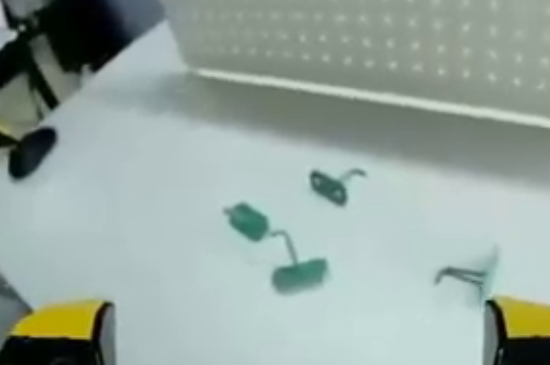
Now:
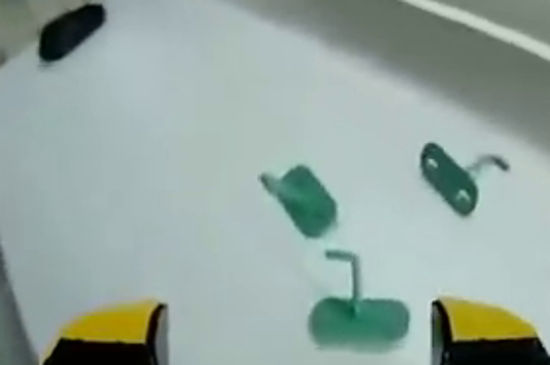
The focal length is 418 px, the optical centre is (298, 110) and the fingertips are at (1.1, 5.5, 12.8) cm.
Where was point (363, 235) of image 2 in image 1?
[287, 224]
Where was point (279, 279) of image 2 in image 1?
[245, 267]
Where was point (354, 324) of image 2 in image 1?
[299, 277]
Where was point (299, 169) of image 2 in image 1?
[241, 204]
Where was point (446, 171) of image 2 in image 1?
[326, 183]
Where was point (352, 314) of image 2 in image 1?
[296, 273]
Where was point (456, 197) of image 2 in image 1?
[334, 195]
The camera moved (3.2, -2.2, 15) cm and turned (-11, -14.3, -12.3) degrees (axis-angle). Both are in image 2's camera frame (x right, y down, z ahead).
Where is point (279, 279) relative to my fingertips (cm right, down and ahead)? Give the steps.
Same point in image 1: (245, 267)
Lens distortion: small
Without the rotation = (245, 267) rotated by (11, 14.3, 12.3) degrees = (327, 177)
Shift in y = 177 - 279 = -102 px
Pixels from centre = 177 - 110 = 67 px
Depth = (focal length × move down - pixels from centre × move ahead) / shift = (418 × (-2.2) - 67 × 15) / (-102) = (-919.6 - 1005) / (-102) = -1924.6 / (-102) = 18.9 cm
Right of the camera ≈ -0.9 cm
Down from the camera ≈ 8.1 cm
From the fingertips = (right, down, depth) - fingertips = (-0.9, 8.1, 18.9) - (1.1, 5.5, 12.8) = (-2.0, 2.6, 6.1) cm
Between the fingers? no
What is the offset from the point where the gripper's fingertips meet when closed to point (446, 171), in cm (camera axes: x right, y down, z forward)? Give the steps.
Same point in image 1: (326, 183)
Lens distortion: small
Without the rotation = (326, 183) rotated by (11, 14.3, 12.3) degrees = (425, 120)
Shift in y = 120 - 171 = -51 px
Pixels from centre = 120 - 110 = 10 px
Depth = (focal length × move down - pixels from centre × move ahead) / shift = (418 × (-2.2) - 10 × 15) / (-51) = (-919.6 - 150) / (-51) = -1069.6 / (-51) = 21.0 cm
Right of the camera ≈ 7.9 cm
Down from the camera ≈ 3.2 cm
From the fingertips = (right, down, depth) - fingertips = (7.9, 3.2, 21.0) - (1.1, 5.5, 12.8) = (6.8, -2.3, 8.2) cm
Between the fingers? no
